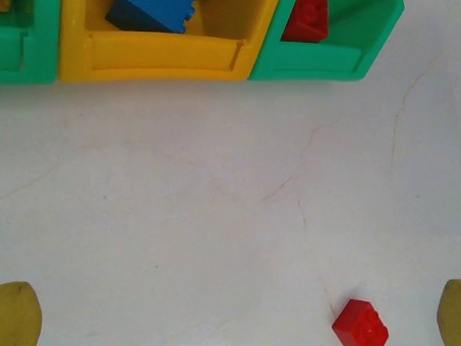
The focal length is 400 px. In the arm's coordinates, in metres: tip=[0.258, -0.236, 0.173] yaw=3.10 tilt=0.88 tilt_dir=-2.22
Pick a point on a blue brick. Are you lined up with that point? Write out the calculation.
Blue brick: pixel (155, 5)
Where the gripper would land if it went straight down: (77, 271)
Error right in the picture ≈ 0.023 m
Error up in the picture ≈ 0.150 m
Picture right, in the arm's axes = (cos(yaw), sin(yaw)) = (cos(3.10), sin(3.10)) = (-0.999, 0.042)
Picture up, in the arm's axes = (-sin(yaw), cos(yaw)) = (-0.042, -0.999)
Move = error right × picture right + error up × picture up = 0.023 × (-0.999, 0.042) + 0.150 × (-0.042, -0.999) = (-0.029, -0.149) m
New position = tip + move = (0.258, -0.236) + (-0.029, -0.149) = (0.229, -0.385) m
Distance to move = √((-0.029)² + (-0.149)²) = 0.152 m
Lined up (within 0.02 m)? 0.152 ≥ 0.02, so no
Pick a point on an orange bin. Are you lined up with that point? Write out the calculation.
Orange bin: pixel (218, 49)
Where the gripper would land if it went straight down: (77, 271)
Error right in the picture ≈ 0.061 m
Error up in the picture ≈ 0.129 m
Picture right, in the arm's axes = (cos(yaw), sin(yaw)) = (cos(3.10), sin(3.10)) = (-0.999, 0.042)
Picture up, in the arm's axes = (-sin(yaw), cos(yaw)) = (-0.042, -0.999)
Move = error right × picture right + error up × picture up = 0.061 × (-0.999, 0.042) + 0.129 × (-0.042, -0.999) = (-0.066, -0.126) m
New position = tip + move = (0.258, -0.236) + (-0.066, -0.126) = (0.192, -0.362) m
Distance to move = √((-0.066)² + (-0.126)²) = 0.142 m
Lined up (within 0.02 m)? 0.142 ≥ 0.02, so no
